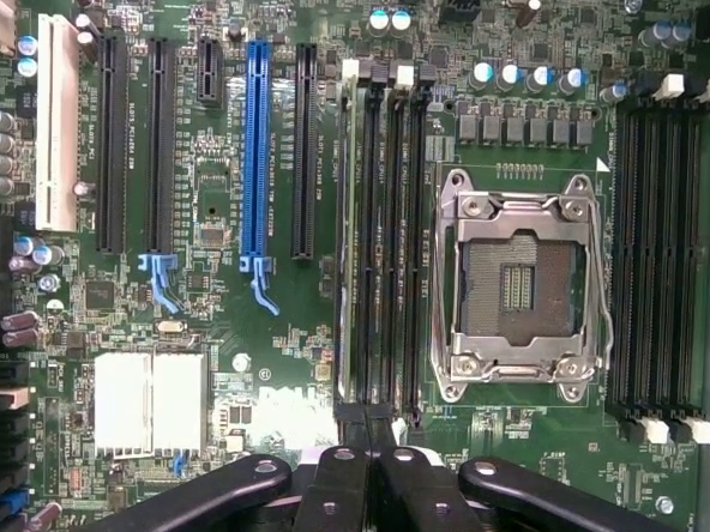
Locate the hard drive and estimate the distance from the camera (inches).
No hard drive in view, so I can't say.
